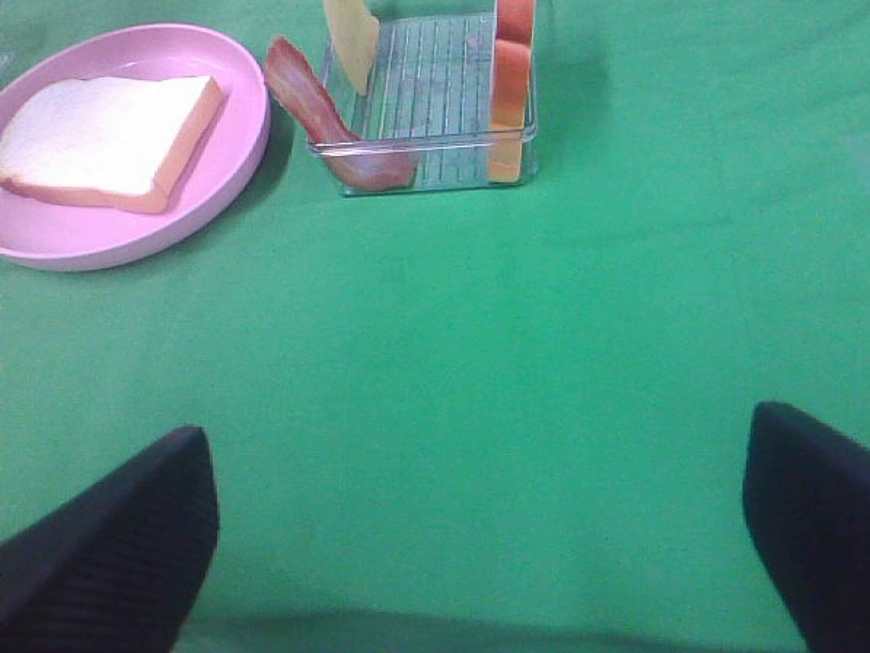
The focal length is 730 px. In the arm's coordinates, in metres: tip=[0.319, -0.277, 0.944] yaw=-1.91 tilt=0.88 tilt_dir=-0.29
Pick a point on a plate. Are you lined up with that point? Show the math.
Plate: pixel (44, 236)
Spot straight below the gripper: (486, 602)
Error right in the picture: about -0.263 m
Error up in the picture: about 0.210 m
Picture right, in the arm's axes = (cos(yaw), sin(yaw)) = (cos(-1.91), sin(-1.91)) = (-0.333, -0.943)
Picture up, in the arm's axes = (-sin(yaw), cos(yaw)) = (0.943, -0.333)
Move = error right * picture right + error up * picture up = -0.263 * (-0.333, -0.943) + 0.210 * (0.943, -0.333) = (0.286, 0.178) m
Target = tip + move = (0.319, -0.277) + (0.286, 0.178) = (0.605, -0.099) m
Distance to move = sqrt(0.286^2 + 0.178^2) = 0.337 m
Lined up (within 0.02 m)? 0.337 >= 0.02, so no
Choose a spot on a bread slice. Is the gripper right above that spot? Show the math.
Bread slice: pixel (102, 142)
Spot straight below the gripper: (486, 602)
Error right in the picture: about -0.228 m
Error up in the picture: about 0.260 m
Picture right, in the arm's axes = (cos(yaw), sin(yaw)) = (cos(-1.91), sin(-1.91)) = (-0.333, -0.943)
Picture up, in the arm's axes = (-sin(yaw), cos(yaw)) = (0.943, -0.333)
Move = error right * picture right + error up * picture up = -0.228 * (-0.333, -0.943) + 0.260 * (0.943, -0.333) = (0.321, 0.128) m
Target = tip + move = (0.319, -0.277) + (0.321, 0.128) = (0.640, -0.149) m
Distance to move = sqrt(0.321^2 + 0.128^2) = 0.346 m
Lined up (within 0.02 m)? 0.346 >= 0.02, so no
